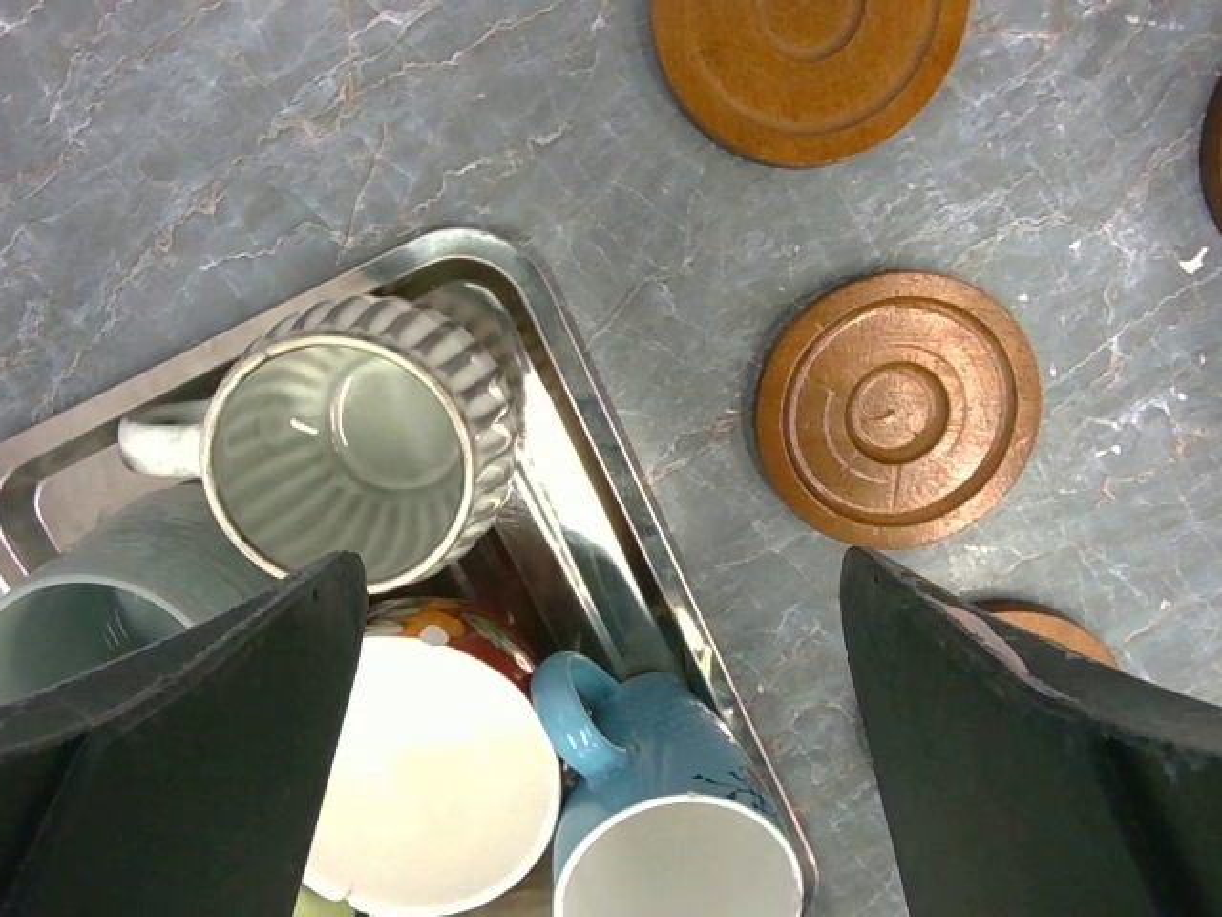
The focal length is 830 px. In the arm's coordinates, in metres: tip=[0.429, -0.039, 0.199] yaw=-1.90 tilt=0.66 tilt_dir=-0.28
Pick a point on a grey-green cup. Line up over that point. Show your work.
Grey-green cup: pixel (153, 572)
Spot straight below the gripper: (619, 407)
Gap right in the image ≈ -0.150 m
Gap up in the image ≈ -0.041 m
Image right, in the arm's axes = (cos(yaw), sin(yaw)) = (cos(-1.90), sin(-1.90)) = (-0.323, -0.946)
Image up, in the arm's axes = (-sin(yaw), cos(yaw)) = (0.946, -0.323)
Move = gap right × image right + gap up × image up = -0.150 × (-0.323, -0.946) + (-0.041) × (0.946, -0.323) = (0.010, 0.155) m
Target = tip + move = (0.429, -0.039) + (0.010, 0.155) = (0.439, 0.116) m
Length of the move = √(0.010² + 0.155²) = 0.155 m
Lined up to begin with (within 0.02 m)? 0.155 ≥ 0.02, so no
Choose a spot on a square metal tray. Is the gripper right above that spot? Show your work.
Square metal tray: pixel (569, 564)
Spot straight below the gripper: (619, 407)
Gap right in the image ≈ -0.022 m
Gap up in the image ≈ -0.067 m
Image right, in the arm's axes = (cos(yaw), sin(yaw)) = (cos(-1.90), sin(-1.90)) = (-0.323, -0.946)
Image up, in the arm's axes = (-sin(yaw), cos(yaw)) = (0.946, -0.323)
Move = gap right × image right + gap up × image up = -0.022 × (-0.323, -0.946) + (-0.067) × (0.946, -0.323) = (-0.056, 0.042) m
Target = tip + move = (0.429, -0.039) + (-0.056, 0.042) = (0.373, 0.003) m
Length of the move = √((-0.056)² + 0.042²) = 0.070 m
Lined up (within 0.02 m)? 0.070 ≥ 0.02, so no
